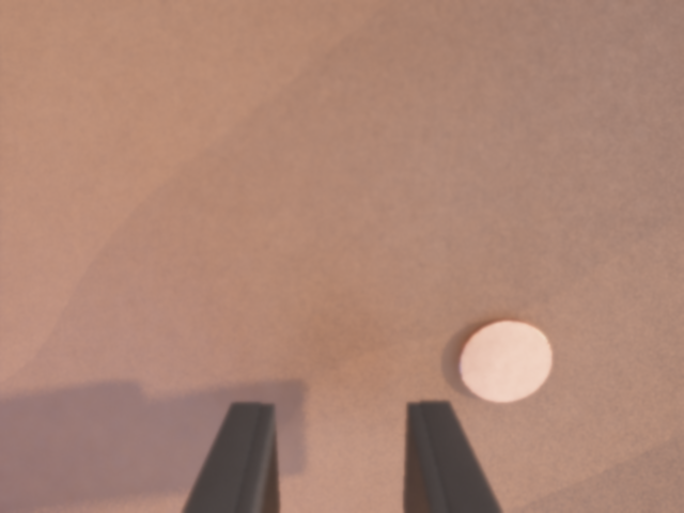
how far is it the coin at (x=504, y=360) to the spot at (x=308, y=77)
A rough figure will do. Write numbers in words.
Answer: seven centimetres
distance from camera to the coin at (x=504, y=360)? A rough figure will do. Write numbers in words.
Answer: ten centimetres
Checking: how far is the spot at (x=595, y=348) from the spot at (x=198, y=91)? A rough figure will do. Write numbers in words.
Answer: nine centimetres
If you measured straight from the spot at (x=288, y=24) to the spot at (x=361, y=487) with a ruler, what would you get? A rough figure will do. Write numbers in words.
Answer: ten centimetres
